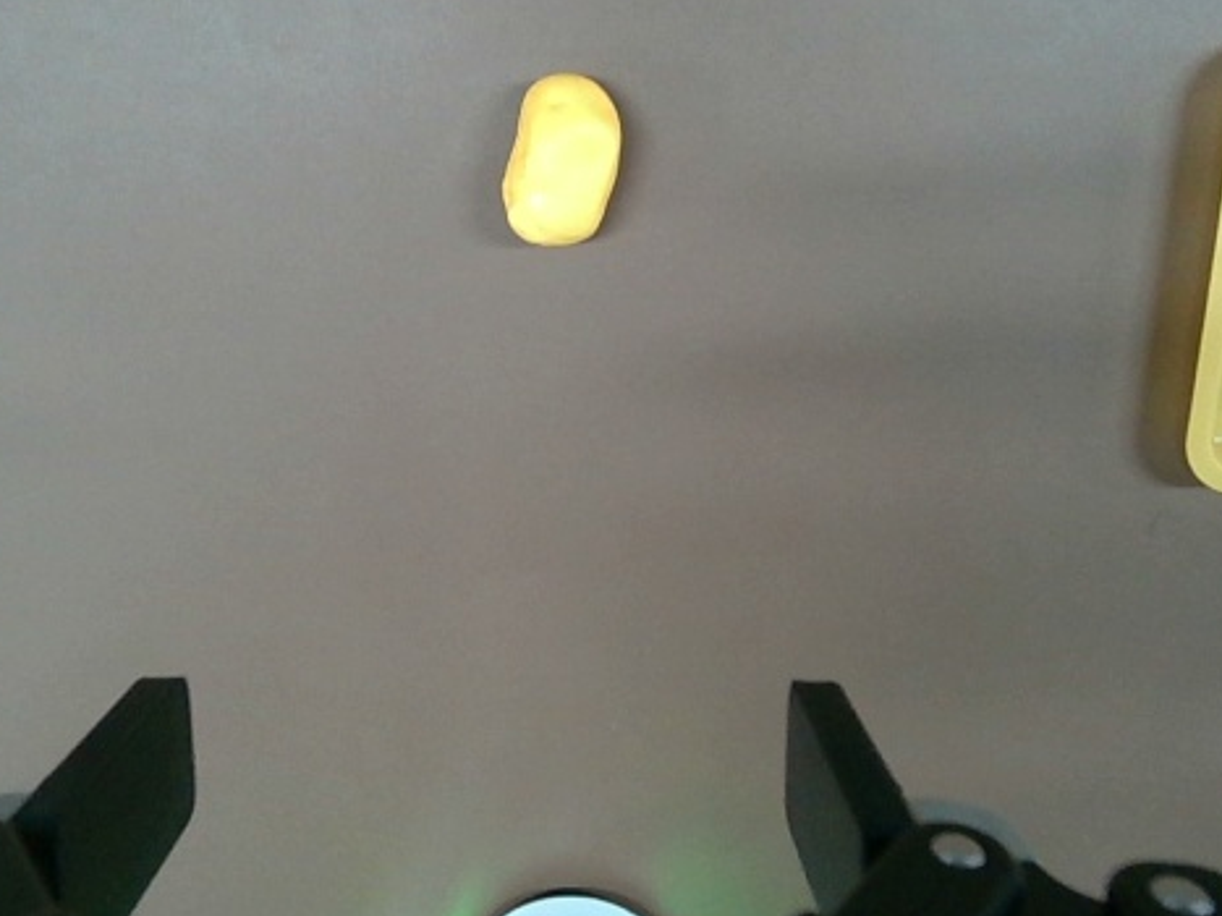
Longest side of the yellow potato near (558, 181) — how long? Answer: Around 9.4 centimetres
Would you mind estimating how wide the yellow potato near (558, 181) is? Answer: Around 5.6 centimetres
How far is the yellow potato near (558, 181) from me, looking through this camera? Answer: Around 53.9 centimetres
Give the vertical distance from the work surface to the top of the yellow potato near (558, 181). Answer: Around 4.4 centimetres
